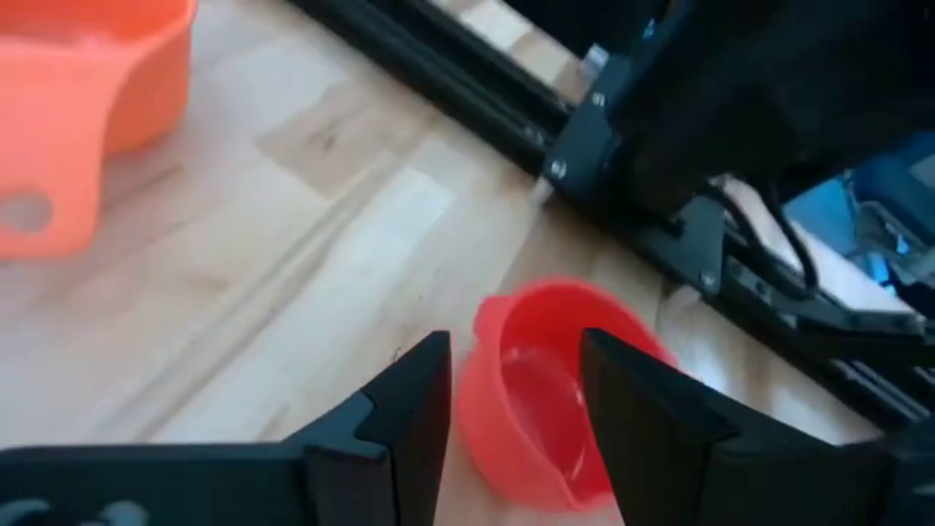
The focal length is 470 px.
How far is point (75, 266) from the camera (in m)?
0.154
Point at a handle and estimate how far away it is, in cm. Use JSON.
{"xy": [60, 86], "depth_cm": 13.6}
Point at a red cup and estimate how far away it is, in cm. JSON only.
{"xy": [547, 425], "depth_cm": 19.3}
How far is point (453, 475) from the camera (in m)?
0.166
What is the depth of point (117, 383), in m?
0.140
